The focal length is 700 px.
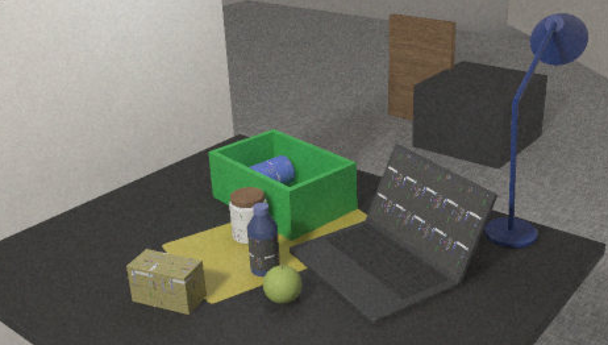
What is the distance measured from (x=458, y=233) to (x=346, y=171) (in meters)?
0.325

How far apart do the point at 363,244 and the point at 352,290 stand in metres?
0.166

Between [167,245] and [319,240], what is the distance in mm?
329

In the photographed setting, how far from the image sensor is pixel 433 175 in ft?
4.686

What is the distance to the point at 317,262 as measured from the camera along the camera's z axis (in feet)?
4.654

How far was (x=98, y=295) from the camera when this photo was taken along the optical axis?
1373mm

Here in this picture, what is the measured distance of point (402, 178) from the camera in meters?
1.499

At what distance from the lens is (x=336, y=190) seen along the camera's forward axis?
1570mm

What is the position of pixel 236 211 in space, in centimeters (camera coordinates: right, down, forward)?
(-14.3, 8.2, 148.4)

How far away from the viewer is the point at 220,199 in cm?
170.8

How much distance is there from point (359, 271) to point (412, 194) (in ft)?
0.684

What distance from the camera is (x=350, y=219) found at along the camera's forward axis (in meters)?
1.598

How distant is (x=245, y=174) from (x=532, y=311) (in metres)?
0.679

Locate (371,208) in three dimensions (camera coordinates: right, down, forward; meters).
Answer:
(0.151, 0.081, 1.558)

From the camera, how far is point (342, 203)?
1.599 metres

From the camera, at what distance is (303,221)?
5.017ft

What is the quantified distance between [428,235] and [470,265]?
104 mm

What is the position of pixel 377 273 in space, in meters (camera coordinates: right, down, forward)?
(0.143, 0.197, 1.373)
